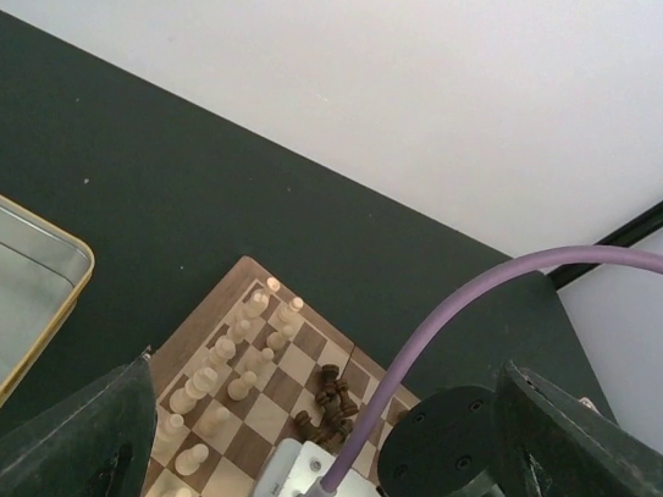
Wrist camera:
remaining fingertip advance to the board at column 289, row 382 (inches)? 10 in
The metal tray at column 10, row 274 sits on which side of the fingers, left or right? left
Advance the TCP 5 in along its approach direction: would it remain short of the metal tray? Return a boolean. true
